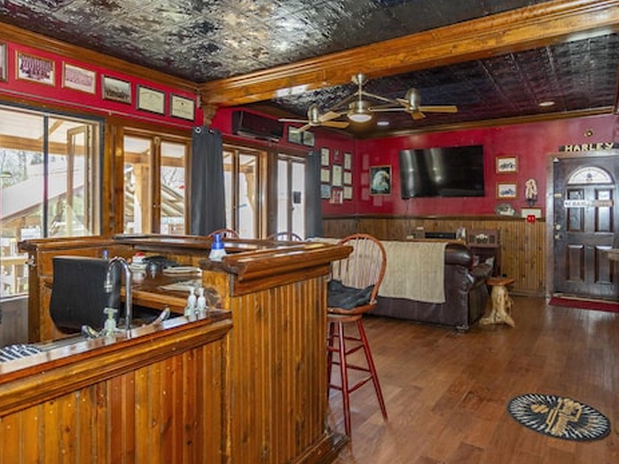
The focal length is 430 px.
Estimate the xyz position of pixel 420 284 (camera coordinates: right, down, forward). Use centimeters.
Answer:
(119, 55, 456)

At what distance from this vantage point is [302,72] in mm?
4303

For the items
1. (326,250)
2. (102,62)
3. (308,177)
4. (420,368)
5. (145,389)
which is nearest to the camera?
(145,389)

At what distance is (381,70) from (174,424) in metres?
3.27

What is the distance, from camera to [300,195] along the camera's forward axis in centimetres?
708

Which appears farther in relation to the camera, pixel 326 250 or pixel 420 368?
pixel 420 368

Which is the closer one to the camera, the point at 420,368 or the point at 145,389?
the point at 145,389

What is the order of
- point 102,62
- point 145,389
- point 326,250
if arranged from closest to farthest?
point 145,389, point 326,250, point 102,62

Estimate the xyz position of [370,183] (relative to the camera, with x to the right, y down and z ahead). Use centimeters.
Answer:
(120, -93, 820)

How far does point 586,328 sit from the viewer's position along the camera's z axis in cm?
447

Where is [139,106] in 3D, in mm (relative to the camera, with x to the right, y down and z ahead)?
(-1761, -1321, 4645)

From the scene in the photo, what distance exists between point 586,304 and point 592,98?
8.90 ft

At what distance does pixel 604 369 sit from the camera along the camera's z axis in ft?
10.8

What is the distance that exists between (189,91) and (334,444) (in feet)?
13.9

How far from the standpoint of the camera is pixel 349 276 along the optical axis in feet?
9.94

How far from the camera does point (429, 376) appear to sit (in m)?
3.26

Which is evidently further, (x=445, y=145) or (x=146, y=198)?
(x=445, y=145)

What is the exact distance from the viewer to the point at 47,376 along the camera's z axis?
3.67 feet

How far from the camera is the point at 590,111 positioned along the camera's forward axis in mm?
5715

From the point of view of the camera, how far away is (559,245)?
20.1ft

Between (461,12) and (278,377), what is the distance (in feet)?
9.22

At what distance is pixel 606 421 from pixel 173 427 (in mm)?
2479

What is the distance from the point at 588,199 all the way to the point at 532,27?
3.94 m
